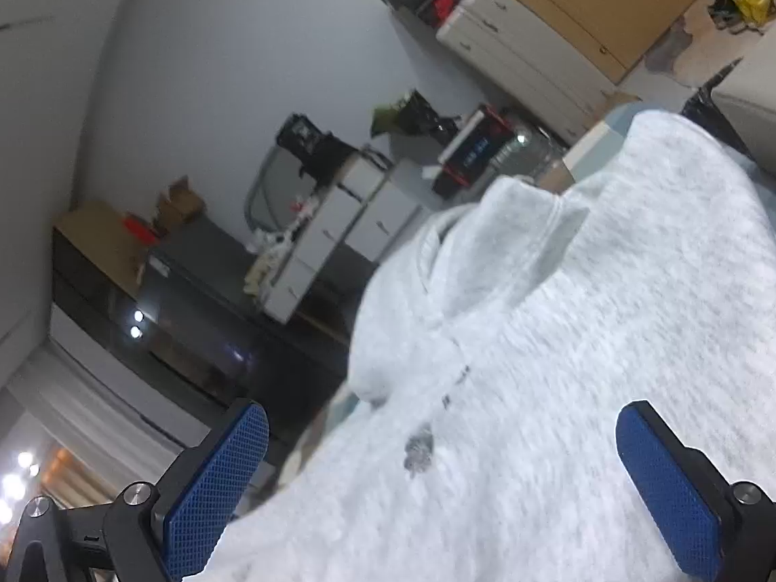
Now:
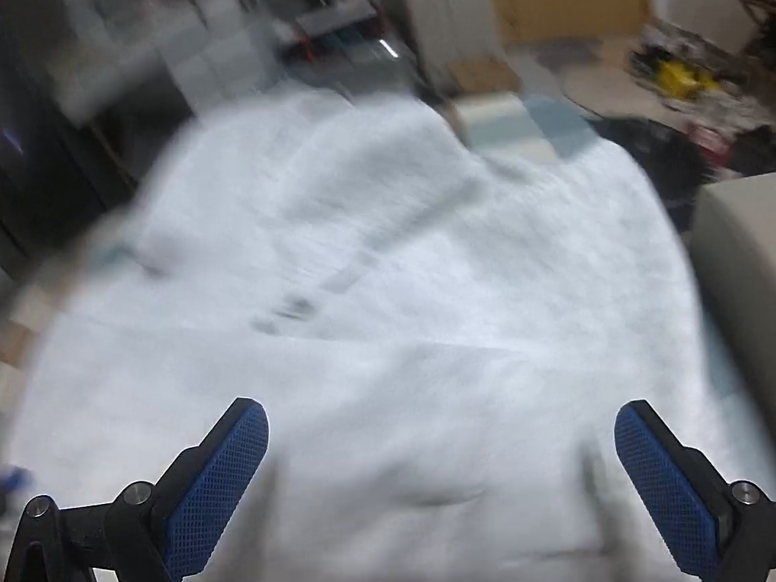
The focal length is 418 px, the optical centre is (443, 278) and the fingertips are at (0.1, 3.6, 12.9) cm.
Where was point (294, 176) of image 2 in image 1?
[441, 281]
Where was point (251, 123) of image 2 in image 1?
[403, 256]
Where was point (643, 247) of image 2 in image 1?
[700, 181]
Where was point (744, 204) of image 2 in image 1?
[748, 77]
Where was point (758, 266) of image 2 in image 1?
[774, 124]
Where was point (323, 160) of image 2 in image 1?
[457, 260]
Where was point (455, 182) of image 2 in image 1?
[550, 223]
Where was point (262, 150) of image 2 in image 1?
[415, 273]
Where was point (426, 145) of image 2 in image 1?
[516, 207]
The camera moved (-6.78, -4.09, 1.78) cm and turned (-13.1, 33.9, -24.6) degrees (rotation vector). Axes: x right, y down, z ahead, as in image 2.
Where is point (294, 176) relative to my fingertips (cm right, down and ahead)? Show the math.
In image 1: (441, 281)
Lens distortion: too large to triangulate
Estimated depth ≈ 25.0 cm
Right of the camera ≈ -9.6 cm
Down from the camera ≈ -6.6 cm
Offset = (right, down, depth) − fingertips = (-9.6, -6.6, 25.0) − (0.1, 3.6, 12.9) = (-9.7, -10.2, 12.1) cm
If I closed now, would that point be between the fingertips? no
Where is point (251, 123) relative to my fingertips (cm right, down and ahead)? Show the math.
In image 1: (403, 256)
Lens distortion: too large to triangulate
Estimated depth ≈ 28.0 cm
Right of the camera ≈ -14.7 cm
Down from the camera ≈ -11.9 cm
Offset = (right, down, depth) − fingertips = (-14.7, -11.9, 28.0) − (0.1, 3.6, 12.9) = (-14.8, -15.5, 15.1) cm
If I closed now, would that point be between the fingertips? no
